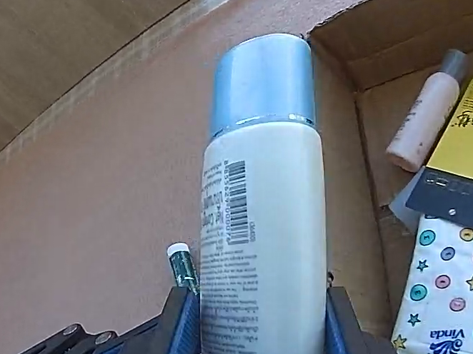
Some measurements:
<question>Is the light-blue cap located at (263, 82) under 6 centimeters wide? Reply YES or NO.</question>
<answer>YES</answer>
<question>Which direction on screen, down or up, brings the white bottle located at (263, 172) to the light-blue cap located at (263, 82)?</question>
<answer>up</answer>
